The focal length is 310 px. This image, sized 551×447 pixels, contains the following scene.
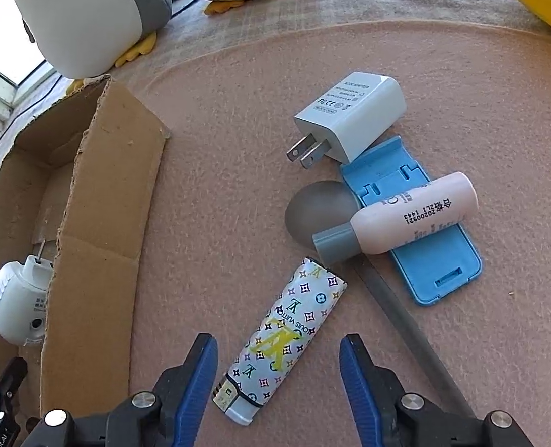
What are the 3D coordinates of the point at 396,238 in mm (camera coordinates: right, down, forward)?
(48, 5, 116)

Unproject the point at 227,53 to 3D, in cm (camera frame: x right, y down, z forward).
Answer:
(-3.8, -14.0, 22.5)

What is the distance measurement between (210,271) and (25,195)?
220 mm

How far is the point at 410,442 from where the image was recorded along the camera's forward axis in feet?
0.188

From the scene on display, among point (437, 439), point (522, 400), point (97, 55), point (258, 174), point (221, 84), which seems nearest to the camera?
point (437, 439)

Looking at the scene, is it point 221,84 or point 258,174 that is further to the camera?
point 221,84

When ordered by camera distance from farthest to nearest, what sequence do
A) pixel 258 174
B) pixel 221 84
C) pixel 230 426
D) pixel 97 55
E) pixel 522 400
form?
pixel 97 55 → pixel 221 84 → pixel 258 174 → pixel 230 426 → pixel 522 400

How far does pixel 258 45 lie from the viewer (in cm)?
21.7

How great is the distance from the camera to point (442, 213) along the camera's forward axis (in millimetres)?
111

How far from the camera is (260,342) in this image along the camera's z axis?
0.127 metres

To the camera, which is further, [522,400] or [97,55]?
[97,55]

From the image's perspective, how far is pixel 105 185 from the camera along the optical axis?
0.146 metres

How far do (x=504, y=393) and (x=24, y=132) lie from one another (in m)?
0.374

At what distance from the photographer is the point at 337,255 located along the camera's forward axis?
122mm

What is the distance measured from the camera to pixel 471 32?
0.541 ft

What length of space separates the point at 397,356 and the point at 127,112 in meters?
0.193

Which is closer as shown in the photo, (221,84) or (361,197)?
(361,197)

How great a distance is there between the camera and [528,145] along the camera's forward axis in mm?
127

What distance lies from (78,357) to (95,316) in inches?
0.93

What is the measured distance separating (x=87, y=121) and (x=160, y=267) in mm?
133

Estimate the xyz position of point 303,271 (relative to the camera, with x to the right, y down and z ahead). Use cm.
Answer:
(1.2, 2.1, 13.3)

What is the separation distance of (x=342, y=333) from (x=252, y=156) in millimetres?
109

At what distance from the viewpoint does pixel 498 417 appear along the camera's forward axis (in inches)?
2.21
